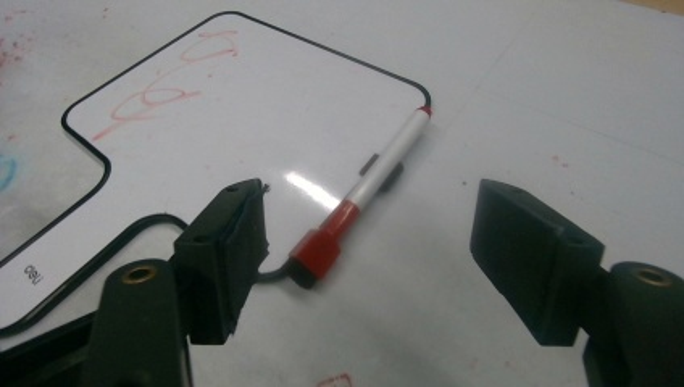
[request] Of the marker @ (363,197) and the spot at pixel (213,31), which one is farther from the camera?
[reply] spot at pixel (213,31)
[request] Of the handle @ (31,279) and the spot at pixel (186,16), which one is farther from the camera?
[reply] spot at pixel (186,16)
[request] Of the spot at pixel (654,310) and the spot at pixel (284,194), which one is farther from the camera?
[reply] spot at pixel (284,194)
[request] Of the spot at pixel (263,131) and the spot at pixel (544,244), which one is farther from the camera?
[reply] spot at pixel (263,131)
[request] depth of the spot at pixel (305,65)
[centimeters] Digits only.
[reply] 24.8
